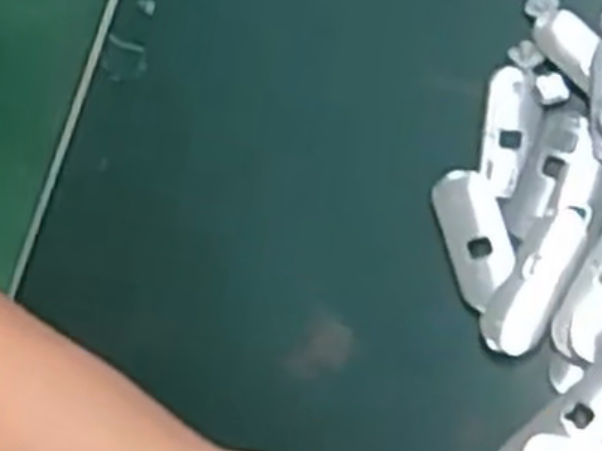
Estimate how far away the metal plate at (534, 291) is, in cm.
34.7
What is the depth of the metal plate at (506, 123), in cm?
37.6
